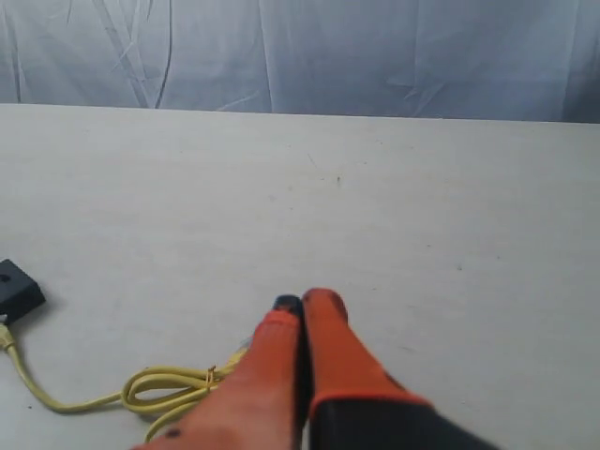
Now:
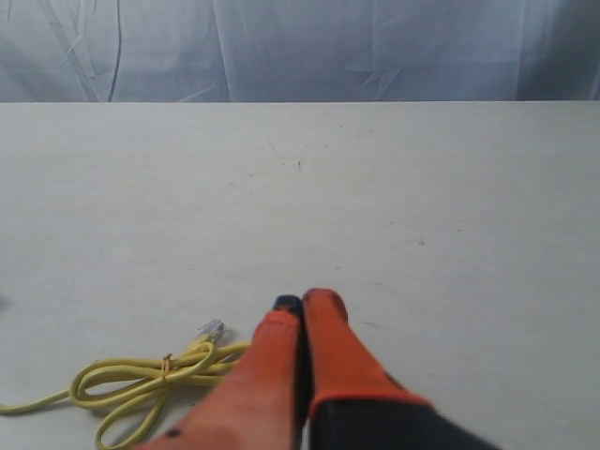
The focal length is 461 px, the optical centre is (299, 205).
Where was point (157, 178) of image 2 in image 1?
[203, 188]
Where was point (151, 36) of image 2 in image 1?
[200, 44]
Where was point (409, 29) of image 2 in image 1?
[454, 46]
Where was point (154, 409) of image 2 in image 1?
hidden
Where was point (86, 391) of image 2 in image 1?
[136, 396]
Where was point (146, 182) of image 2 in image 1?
[192, 192]
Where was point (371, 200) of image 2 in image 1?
[408, 222]
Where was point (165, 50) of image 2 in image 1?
[212, 58]
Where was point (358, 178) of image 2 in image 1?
[396, 198]
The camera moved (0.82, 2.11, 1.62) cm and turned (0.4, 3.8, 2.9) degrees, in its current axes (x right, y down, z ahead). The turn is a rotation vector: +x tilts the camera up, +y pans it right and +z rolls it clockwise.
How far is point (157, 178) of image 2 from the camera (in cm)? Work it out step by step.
Match in image 1: (203, 188)
Lens distortion: small
With the camera's turn undone = (203, 188) rotated by (-0.4, -3.8, -2.9) degrees = (170, 197)
Shift in y = 197 - 178 = 19 px
Pixels from centre = 197 - 205 = -8 px
Depth = (focal length * move down - pixels from centre * move ahead) / shift = (461 * 2.11 - (-8) * 1.62) / 19 = (972.71 - (-12.96)) / 19 = 985.67 / 19 = 51.9 cm
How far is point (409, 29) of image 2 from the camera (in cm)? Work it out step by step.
Match in image 1: (454, 46)
Lens distortion: small
With the camera's turn undone = (454, 46) rotated by (-0.4, -3.8, -2.9) degrees = (412, 46)
Shift in y = 46 - 29 = 17 px
Pixels from centre = 46 - 205 = -159 px
Depth = (focal length * move down - pixels from centre * move ahead) / shift = (461 * 2.11 - (-159) * 1.62) / 17 = (972.71 - (-257.58)) / 17 = 1230.29 / 17 = 72.4 cm
